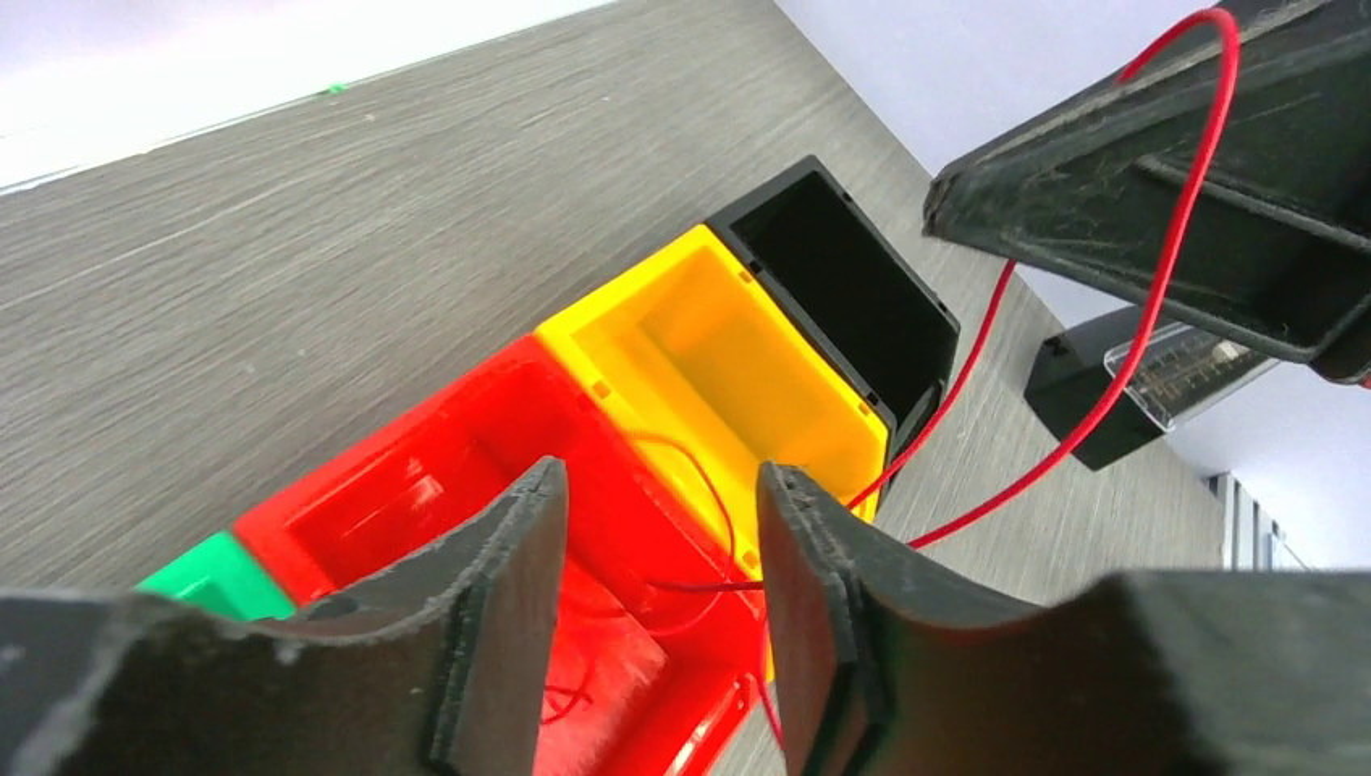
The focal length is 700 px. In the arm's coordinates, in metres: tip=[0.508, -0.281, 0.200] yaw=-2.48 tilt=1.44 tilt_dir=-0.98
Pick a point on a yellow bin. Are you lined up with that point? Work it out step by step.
Yellow bin: pixel (678, 343)
Going straight down, the gripper lands at: (469, 638)
Gap right in the picture: about 0.086 m
Gap up in the picture: about 0.162 m
Picture right, in the arm's axes = (cos(yaw), sin(yaw)) = (cos(-2.48), sin(-2.48)) = (-0.789, -0.614)
Picture up, in the arm's axes = (-sin(yaw), cos(yaw)) = (0.614, -0.789)
Move = gap right * picture right + gap up * picture up = 0.086 * (-0.789, -0.614) + 0.162 * (0.614, -0.789) = (0.032, -0.181) m
New position = tip + move = (0.508, -0.281) + (0.032, -0.181) = (0.540, -0.462) m
Distance to move = sqrt(0.032^2 + (-0.181)^2) = 0.184 m
Lined up (within 0.02 m)? 0.184 >= 0.02, so no
